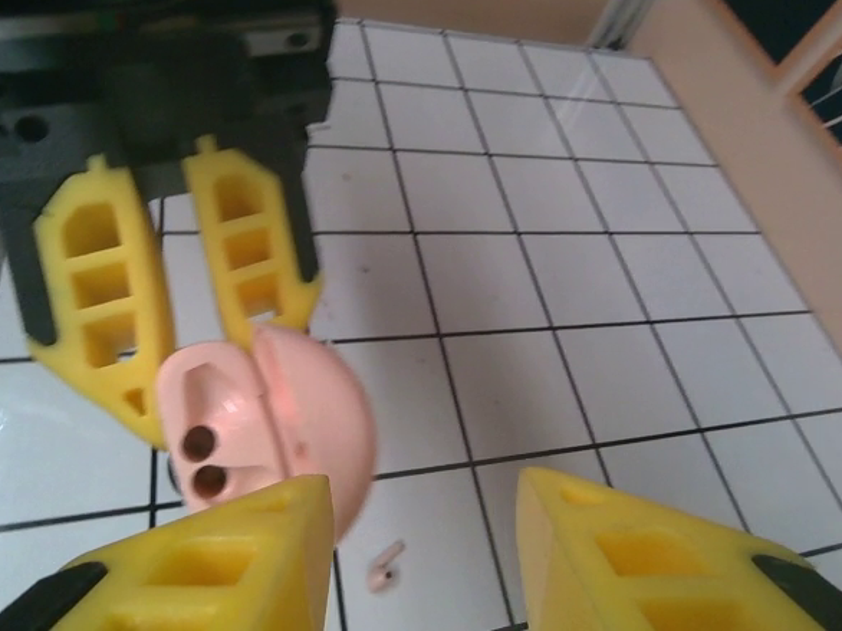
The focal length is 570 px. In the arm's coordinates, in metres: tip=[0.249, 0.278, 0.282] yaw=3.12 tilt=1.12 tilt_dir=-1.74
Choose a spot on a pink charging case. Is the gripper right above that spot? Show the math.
Pink charging case: pixel (269, 414)
Where the gripper would land: below the image
Offset right in the image: about -0.026 m
Offset up in the image: about 0.023 m
Image right, in the arm's axes = (cos(yaw), sin(yaw)) = (cos(3.12), sin(3.12)) = (-1.000, 0.022)
Image up, in the arm's axes = (-sin(yaw), cos(yaw)) = (-0.022, -1.000)
Move = offset right * image right + offset up * image up = -0.026 * (-1.000, 0.022) + 0.023 * (-0.022, -1.000) = (0.025, -0.024) m
New position = tip + move = (0.249, 0.278) + (0.025, -0.024) = (0.274, 0.254) m
Length of the move = sqrt(0.025^2 + (-0.024)^2) = 0.035 m
Lined up (within 0.02 m)? 0.035 >= 0.02, so no
